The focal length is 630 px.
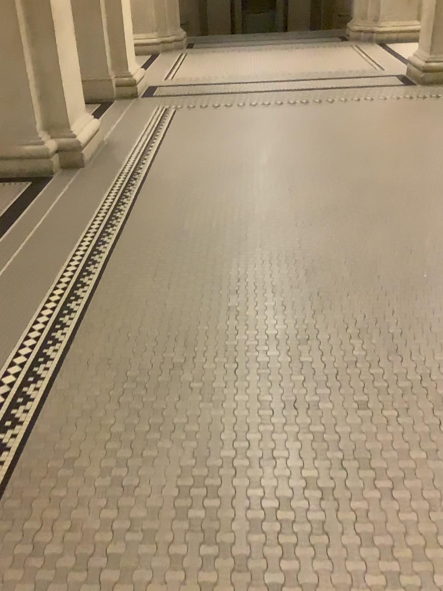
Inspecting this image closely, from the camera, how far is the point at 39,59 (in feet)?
14.2

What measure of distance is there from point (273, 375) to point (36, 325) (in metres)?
1.04

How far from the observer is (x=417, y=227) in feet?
11.3

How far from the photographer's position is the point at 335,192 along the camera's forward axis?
3982mm

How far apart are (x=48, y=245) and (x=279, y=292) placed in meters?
1.35

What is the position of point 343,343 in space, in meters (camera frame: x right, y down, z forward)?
(0.47, 0.18, 2.42)

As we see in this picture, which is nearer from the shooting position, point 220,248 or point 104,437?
point 104,437

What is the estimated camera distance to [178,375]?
88.7 inches

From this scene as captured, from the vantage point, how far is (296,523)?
163 centimetres

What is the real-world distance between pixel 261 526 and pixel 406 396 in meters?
0.75

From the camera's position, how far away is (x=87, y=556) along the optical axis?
1.55 metres

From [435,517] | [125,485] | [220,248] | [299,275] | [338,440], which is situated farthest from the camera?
[220,248]

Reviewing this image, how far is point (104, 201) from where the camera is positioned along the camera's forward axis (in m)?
4.00

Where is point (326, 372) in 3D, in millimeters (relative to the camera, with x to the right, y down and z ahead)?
(375, 276, 2246)

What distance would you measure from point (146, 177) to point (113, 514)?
3.07 metres

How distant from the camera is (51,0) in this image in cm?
429

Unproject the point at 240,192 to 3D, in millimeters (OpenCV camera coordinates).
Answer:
(123, -657, 4046)

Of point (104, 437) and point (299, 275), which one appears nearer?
point (104, 437)

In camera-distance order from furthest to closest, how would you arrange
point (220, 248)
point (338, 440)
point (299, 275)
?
1. point (220, 248)
2. point (299, 275)
3. point (338, 440)

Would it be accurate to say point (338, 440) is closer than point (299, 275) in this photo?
Yes

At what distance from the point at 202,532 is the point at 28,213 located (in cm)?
278

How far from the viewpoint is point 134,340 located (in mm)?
2482

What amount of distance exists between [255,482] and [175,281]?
1.35 metres
